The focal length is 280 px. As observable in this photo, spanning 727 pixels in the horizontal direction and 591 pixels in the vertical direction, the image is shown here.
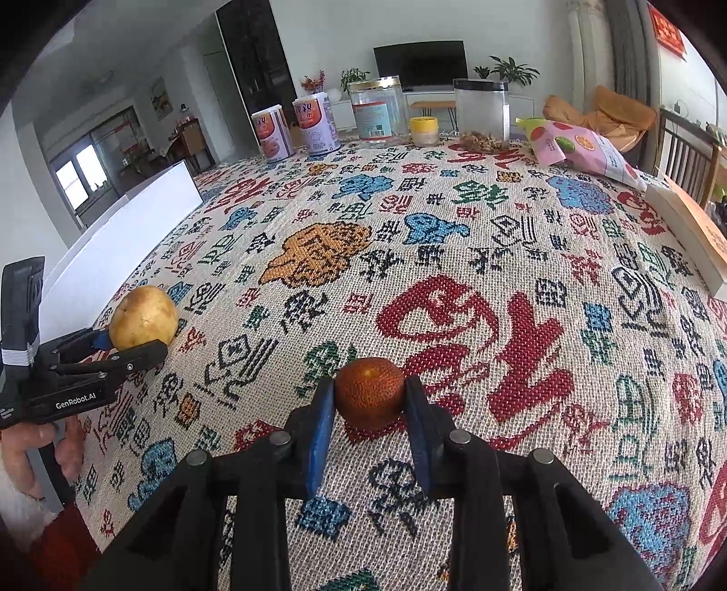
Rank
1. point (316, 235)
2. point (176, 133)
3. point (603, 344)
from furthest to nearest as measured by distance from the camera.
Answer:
point (176, 133) > point (316, 235) > point (603, 344)

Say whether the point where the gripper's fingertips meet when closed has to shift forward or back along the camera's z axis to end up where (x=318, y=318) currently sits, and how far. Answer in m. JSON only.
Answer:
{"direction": "forward", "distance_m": 0.057}

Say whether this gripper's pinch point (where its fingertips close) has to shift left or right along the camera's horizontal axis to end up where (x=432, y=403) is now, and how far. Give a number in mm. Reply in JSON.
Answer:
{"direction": "right", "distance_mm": 31}

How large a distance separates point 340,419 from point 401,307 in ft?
0.263

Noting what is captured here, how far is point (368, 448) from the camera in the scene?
0.124 metres

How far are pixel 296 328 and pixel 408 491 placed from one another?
12.4 cm

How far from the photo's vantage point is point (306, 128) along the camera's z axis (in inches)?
16.22

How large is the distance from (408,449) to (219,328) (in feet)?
0.544

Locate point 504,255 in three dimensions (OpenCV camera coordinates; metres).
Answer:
(0.094, -0.040, 0.174)

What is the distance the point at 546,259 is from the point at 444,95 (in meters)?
2.676

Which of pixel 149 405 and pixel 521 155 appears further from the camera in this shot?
pixel 521 155

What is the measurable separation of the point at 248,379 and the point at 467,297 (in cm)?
15.0

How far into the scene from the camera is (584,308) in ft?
0.477

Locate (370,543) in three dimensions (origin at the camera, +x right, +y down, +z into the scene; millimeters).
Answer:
(1, 101, 92)

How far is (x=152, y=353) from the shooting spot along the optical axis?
0.166 meters

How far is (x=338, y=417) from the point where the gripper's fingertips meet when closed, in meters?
0.025

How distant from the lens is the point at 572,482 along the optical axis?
1.96 inches

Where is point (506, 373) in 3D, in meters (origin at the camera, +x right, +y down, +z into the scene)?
(0.074, 0.032, 0.134)

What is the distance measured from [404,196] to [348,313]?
0.163 metres

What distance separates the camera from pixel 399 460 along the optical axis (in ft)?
0.384

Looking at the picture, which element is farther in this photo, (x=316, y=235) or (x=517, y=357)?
(x=316, y=235)

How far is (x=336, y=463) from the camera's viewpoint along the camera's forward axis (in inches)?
4.74

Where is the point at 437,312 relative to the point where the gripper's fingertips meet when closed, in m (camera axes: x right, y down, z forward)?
(0.042, -0.037, 0.041)

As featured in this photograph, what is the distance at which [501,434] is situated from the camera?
113mm

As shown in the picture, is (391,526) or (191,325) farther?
(191,325)

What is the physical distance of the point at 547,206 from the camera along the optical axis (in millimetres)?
224

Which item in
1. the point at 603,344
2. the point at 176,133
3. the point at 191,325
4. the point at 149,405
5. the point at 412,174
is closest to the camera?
the point at 603,344
